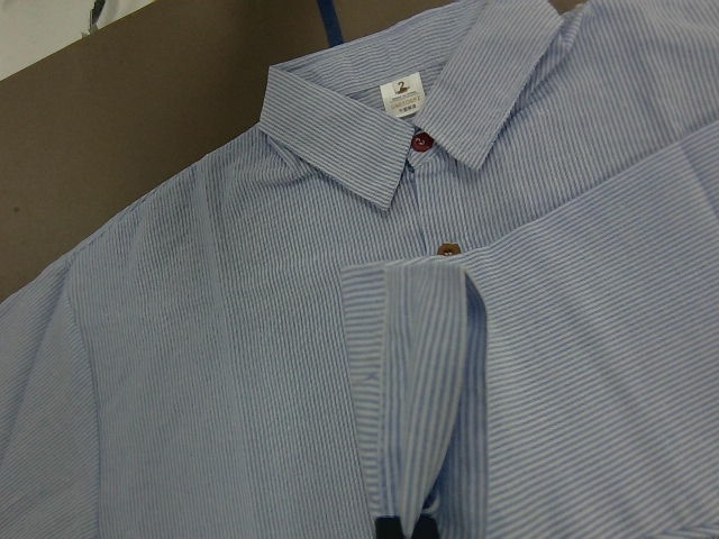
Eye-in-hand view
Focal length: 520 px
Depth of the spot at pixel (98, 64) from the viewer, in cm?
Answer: Approximately 39.3 centimetres.
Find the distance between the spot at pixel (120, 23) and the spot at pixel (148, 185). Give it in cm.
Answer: Approximately 13.5 centimetres.
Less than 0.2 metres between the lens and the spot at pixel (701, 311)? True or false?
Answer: False.
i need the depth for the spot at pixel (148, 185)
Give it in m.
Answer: Approximately 0.365 metres.
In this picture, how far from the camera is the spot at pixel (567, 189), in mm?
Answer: Approximately 287 millimetres.
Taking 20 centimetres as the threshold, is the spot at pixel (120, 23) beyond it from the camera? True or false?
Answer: True.
